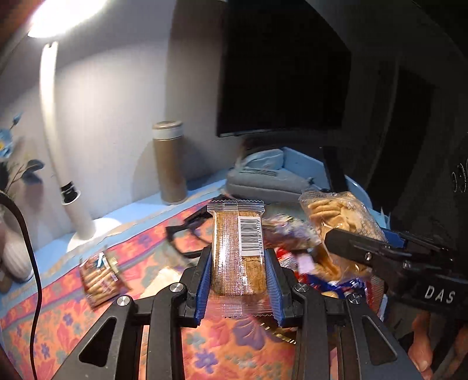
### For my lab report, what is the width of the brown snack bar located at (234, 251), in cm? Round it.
3 cm.

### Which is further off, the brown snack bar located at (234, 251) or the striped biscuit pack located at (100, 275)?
The striped biscuit pack.

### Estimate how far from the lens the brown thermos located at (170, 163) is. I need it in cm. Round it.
37 cm.

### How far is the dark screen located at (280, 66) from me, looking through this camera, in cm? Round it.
37 cm.

